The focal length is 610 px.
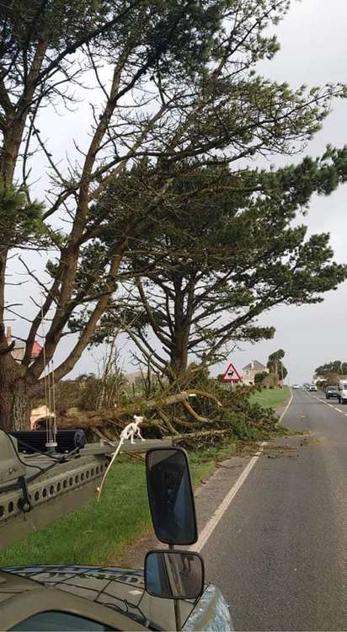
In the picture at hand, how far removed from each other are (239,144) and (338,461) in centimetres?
783

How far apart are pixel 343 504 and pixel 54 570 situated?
7421mm

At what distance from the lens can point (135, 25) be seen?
35.0ft

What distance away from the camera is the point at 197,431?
54.5ft

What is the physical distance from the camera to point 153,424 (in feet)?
48.5

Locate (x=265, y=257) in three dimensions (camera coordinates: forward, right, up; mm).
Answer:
(23188, 3527, 2239)

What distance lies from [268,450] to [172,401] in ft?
10.9

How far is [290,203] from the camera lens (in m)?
19.4

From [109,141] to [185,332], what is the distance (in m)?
13.9

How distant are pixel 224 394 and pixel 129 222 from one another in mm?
8716

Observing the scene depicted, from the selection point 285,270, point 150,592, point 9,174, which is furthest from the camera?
point 285,270

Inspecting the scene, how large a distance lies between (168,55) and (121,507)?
814cm

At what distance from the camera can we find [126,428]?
378cm

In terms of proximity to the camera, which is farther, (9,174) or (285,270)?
(285,270)

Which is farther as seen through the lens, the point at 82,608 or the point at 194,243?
the point at 194,243

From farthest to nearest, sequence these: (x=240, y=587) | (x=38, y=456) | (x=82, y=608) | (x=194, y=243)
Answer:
(x=194, y=243), (x=240, y=587), (x=38, y=456), (x=82, y=608)

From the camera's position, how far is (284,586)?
5703mm

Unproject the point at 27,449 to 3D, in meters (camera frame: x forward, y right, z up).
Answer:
(3.86, -0.93, -0.85)

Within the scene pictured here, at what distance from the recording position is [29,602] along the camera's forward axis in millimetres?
1703

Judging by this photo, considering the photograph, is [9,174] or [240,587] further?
[9,174]

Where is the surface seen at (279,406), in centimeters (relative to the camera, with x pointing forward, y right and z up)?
(4778, 833, -714)

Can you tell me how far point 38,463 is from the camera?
312cm

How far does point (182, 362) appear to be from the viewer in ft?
79.8
